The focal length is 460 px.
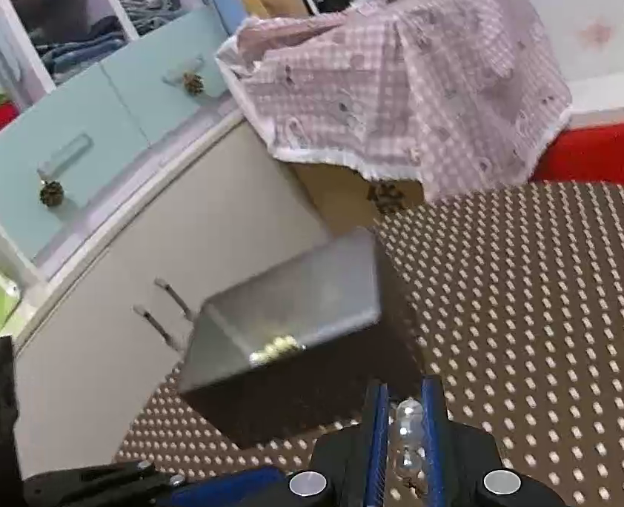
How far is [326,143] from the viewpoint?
3.220 feet

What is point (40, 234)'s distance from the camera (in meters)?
0.785

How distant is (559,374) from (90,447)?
2.603 feet

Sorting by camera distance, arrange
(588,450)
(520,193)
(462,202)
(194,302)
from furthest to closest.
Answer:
(194,302) > (462,202) > (520,193) > (588,450)

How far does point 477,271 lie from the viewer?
0.315 meters

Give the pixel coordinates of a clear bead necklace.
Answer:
(407, 439)

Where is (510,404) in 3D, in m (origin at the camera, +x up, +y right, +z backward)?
(-0.081, 0.105, -0.220)

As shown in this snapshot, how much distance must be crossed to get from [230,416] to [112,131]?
823mm

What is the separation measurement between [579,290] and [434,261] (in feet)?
0.402

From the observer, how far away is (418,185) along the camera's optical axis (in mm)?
979

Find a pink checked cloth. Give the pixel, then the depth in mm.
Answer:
[402,75], 777 mm

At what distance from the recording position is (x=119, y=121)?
0.917 metres

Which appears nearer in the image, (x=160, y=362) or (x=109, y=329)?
(x=109, y=329)

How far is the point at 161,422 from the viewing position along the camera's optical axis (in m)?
0.374

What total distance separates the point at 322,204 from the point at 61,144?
0.662m

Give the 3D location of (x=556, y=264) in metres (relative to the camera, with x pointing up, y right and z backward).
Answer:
(-0.006, 0.163, -0.277)

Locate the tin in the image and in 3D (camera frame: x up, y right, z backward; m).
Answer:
[291,342], at (-0.048, -0.012, -0.246)

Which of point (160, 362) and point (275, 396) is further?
point (160, 362)

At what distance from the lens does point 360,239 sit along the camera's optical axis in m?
0.299

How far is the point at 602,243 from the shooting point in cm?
26.7
